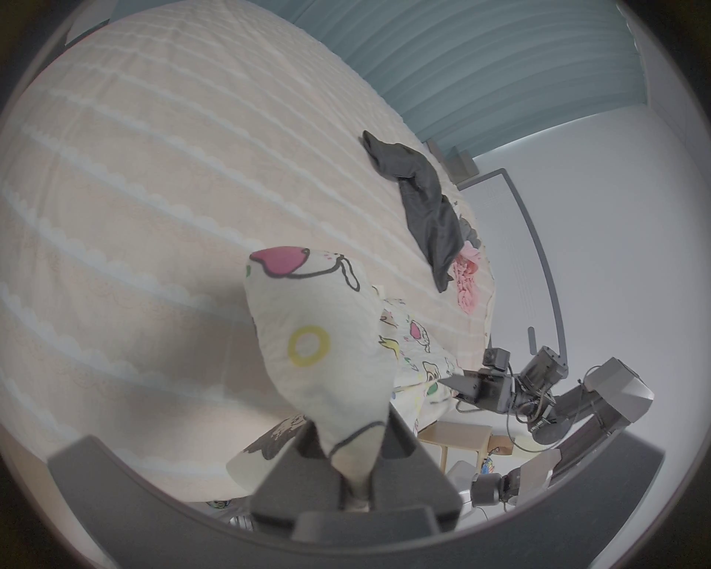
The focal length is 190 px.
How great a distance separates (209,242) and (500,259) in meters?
1.373

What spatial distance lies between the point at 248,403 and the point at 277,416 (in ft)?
0.116

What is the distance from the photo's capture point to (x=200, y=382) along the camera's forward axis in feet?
0.417

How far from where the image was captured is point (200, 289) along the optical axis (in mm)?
148

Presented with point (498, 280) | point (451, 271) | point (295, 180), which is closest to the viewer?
point (295, 180)

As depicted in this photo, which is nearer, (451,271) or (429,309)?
(429,309)

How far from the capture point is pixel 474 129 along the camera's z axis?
1158mm

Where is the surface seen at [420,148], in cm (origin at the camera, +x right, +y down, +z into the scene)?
(36.6, -76.4, 90.7)

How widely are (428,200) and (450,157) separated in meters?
1.522

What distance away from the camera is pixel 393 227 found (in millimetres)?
434

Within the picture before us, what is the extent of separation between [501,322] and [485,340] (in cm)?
17.8

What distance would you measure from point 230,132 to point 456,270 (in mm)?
812

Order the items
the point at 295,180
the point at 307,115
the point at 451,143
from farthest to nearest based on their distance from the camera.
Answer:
the point at 451,143 → the point at 307,115 → the point at 295,180

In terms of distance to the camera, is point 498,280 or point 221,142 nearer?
point 221,142

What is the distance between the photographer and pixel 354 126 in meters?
0.442

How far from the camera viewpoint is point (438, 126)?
1.198 meters

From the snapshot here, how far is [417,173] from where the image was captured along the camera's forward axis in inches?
19.49

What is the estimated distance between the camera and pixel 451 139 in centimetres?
131.8

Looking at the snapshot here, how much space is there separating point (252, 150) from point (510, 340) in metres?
1.311

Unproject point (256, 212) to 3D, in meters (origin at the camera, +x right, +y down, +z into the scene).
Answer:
(-0.118, -0.086, 0.206)

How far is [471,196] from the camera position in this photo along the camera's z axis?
1291mm

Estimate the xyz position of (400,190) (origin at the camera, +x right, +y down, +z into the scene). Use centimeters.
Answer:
(13.5, -27.8, 52.3)

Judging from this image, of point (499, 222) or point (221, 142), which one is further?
point (499, 222)
